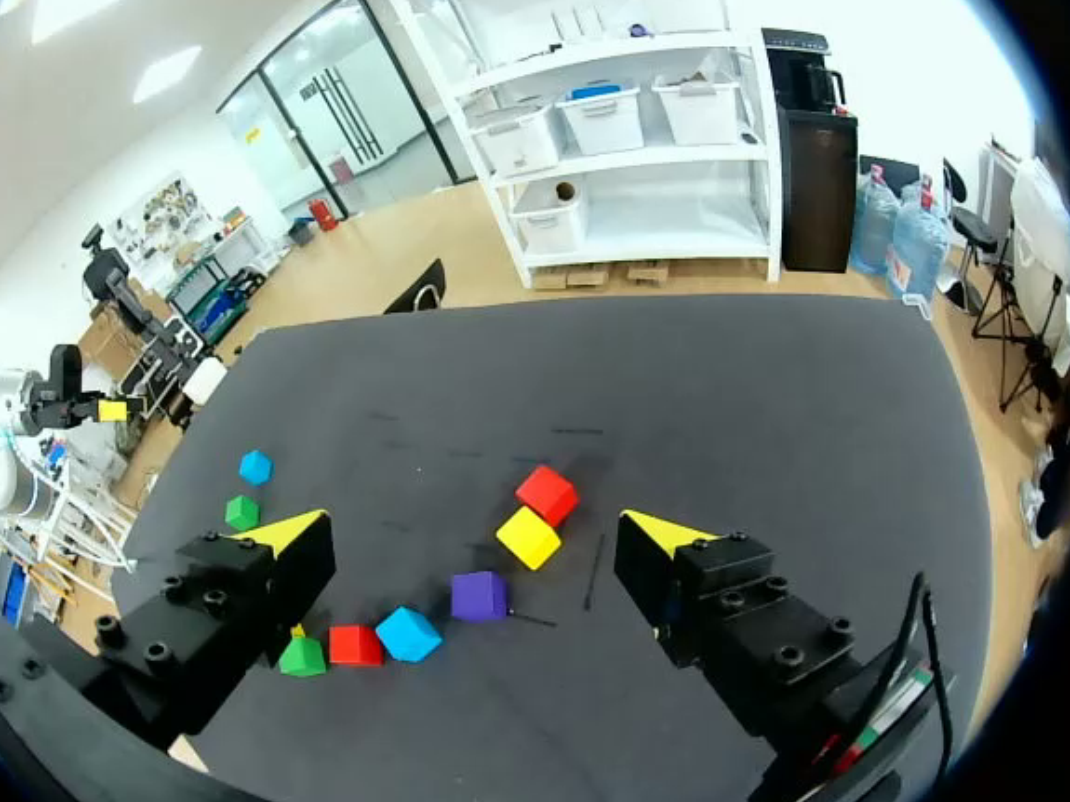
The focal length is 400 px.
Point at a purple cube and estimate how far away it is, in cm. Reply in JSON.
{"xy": [479, 592], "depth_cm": 23.3}
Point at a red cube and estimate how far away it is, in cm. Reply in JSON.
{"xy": [544, 494], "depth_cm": 26.7}
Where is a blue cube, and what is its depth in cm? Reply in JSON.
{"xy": [408, 635], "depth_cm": 22.6}
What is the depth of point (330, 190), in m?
3.804
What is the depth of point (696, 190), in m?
1.494
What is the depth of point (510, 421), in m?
0.363
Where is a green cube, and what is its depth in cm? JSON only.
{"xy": [300, 661], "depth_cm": 22.9}
